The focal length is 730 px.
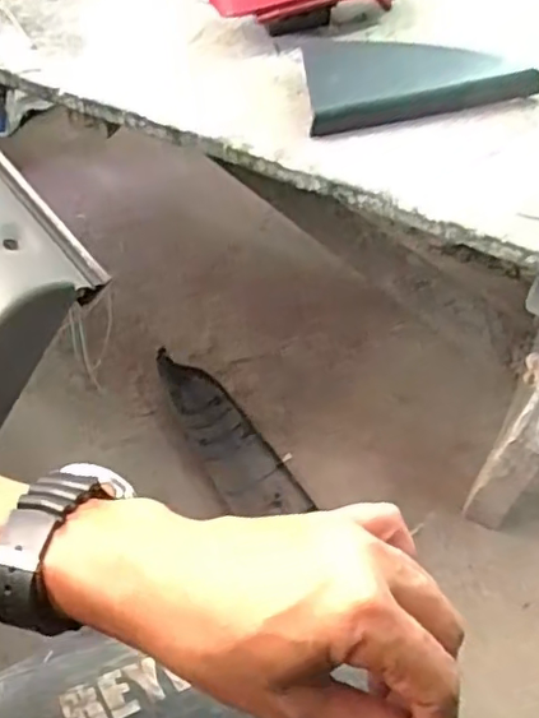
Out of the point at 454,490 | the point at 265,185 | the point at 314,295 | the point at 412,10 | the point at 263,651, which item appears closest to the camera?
the point at 263,651

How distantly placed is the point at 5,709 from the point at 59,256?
0.279 meters

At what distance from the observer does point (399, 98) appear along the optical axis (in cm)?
57.2

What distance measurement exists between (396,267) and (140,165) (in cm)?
44.9

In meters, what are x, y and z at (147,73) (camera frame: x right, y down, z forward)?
(-0.100, -0.230, 0.597)

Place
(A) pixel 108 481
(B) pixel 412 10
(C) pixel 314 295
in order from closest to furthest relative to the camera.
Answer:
(A) pixel 108 481 → (B) pixel 412 10 → (C) pixel 314 295

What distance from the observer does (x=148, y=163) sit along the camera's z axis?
103.0 cm

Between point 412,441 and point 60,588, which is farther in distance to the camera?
point 412,441

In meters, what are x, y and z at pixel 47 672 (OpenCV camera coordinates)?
(-0.129, 0.183, 0.412)

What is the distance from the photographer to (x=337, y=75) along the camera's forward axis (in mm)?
576

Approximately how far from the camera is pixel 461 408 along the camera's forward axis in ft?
2.895

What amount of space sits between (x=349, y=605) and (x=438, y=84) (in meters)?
0.455

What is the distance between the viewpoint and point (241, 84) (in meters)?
0.586

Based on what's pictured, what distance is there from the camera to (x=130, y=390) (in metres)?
0.878

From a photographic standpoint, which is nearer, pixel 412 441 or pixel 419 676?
pixel 419 676

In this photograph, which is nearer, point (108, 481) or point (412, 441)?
point (108, 481)

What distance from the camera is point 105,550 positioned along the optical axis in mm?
274

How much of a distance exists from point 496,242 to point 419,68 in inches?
6.39

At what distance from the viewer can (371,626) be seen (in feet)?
0.796

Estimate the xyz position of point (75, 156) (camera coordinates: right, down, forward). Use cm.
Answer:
(-28.9, -30.1, 108.5)

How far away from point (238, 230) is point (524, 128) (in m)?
0.548

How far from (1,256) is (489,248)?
0.330 meters

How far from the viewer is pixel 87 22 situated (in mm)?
627
